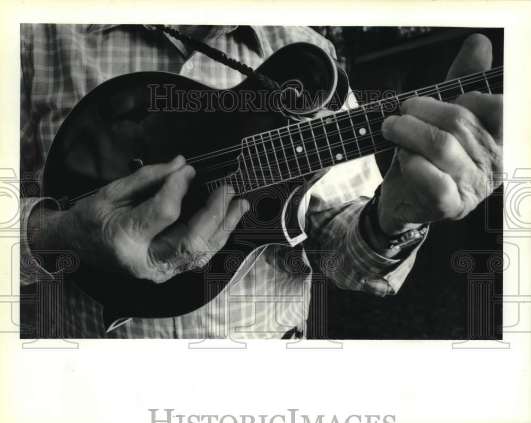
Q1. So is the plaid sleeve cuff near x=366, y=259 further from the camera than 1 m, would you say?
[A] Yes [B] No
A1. B

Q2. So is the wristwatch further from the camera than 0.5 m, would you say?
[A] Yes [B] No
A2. A

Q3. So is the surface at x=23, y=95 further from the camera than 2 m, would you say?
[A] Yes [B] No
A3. B

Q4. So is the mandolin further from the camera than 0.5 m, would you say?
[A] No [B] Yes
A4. B

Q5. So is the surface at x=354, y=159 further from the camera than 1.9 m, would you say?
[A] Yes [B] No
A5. B

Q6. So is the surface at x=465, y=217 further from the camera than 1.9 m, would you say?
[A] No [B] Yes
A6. A

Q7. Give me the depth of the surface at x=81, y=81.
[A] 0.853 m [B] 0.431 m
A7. A

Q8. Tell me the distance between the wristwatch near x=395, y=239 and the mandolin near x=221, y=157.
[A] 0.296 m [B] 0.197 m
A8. B

